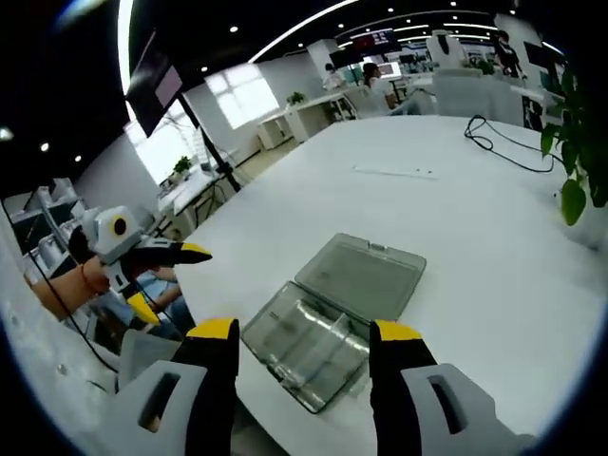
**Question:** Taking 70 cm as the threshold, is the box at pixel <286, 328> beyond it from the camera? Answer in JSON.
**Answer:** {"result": false}

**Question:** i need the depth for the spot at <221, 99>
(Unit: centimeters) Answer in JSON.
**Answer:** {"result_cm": 397.2}

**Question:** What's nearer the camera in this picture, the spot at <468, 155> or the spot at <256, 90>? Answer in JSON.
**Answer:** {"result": "spot at <468, 155>"}

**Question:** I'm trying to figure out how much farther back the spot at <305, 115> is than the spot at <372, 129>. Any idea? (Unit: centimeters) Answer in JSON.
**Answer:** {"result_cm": 263.1}

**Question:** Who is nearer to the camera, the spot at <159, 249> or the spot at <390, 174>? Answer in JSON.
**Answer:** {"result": "spot at <159, 249>"}

